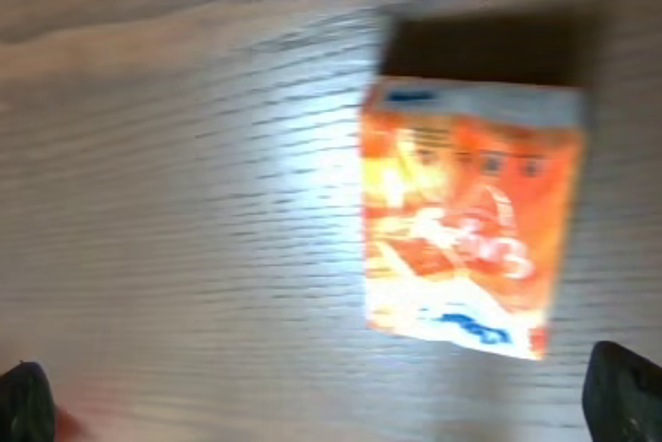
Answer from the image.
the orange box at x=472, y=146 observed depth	131mm
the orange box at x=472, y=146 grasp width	48mm
